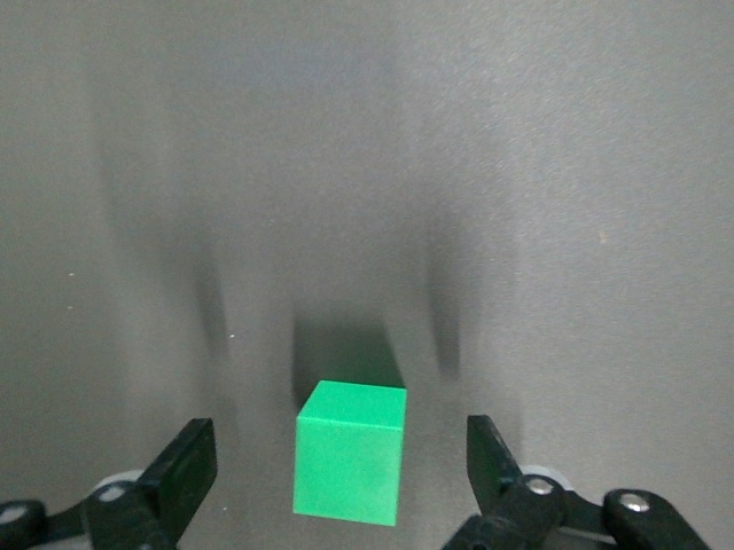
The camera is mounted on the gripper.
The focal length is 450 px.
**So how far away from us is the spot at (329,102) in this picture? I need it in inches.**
6.4 in

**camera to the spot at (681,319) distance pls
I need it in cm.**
16.0 cm

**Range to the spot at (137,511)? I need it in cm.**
9.7 cm

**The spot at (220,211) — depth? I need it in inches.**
6.8 in

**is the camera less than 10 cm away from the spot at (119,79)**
no

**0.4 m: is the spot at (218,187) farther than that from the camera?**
no

